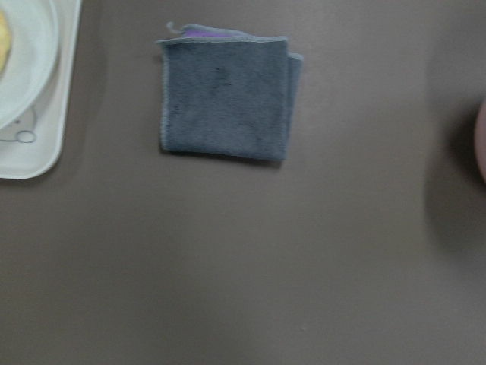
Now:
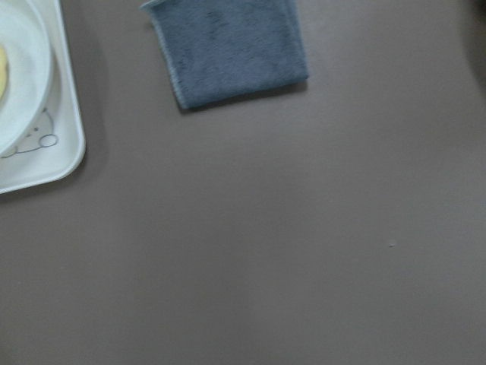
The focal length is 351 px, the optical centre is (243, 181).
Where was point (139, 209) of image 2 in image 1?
[92, 229]
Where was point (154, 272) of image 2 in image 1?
[88, 292]
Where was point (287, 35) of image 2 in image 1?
[279, 115]
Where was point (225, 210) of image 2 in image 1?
[171, 254]
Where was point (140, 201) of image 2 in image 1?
[96, 222]
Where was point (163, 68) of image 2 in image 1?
[158, 104]
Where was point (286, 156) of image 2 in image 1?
[243, 223]
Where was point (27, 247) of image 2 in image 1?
out of view
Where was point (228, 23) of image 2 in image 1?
[230, 85]
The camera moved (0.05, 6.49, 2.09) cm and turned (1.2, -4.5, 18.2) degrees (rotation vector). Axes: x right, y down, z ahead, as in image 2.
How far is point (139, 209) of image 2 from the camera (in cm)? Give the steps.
Same point in image 1: (92, 229)
Lens distortion: small
Without the rotation = (92, 229) rotated by (-1.2, 4.5, -18.2) degrees = (146, 274)
Shift in y = 274 - 209 = 65 px
Pixels from centre = 274 - 181 = 93 px
Depth = (focal length * move down - pixels from centre * move ahead) / shift = (351 * 6.49 - 93 * 2.09) / 65 = (2277.99 - 194.37) / 65 = 2083.62 / 65 = 32.1 cm
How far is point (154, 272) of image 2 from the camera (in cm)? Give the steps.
Same point in image 1: (88, 292)
Lens distortion: small
Without the rotation = (88, 292) rotated by (-1.2, 4.5, -18.2) degrees = (161, 335)
Shift in y = 335 - 272 = 63 px
Pixels from centre = 335 - 181 = 154 px
Depth = (focal length * move down - pixels from centre * move ahead) / shift = (351 * 6.49 - 154 * 2.09) / 63 = (2277.99 - 321.86) / 63 = 1956.13 / 63 = 31.0 cm
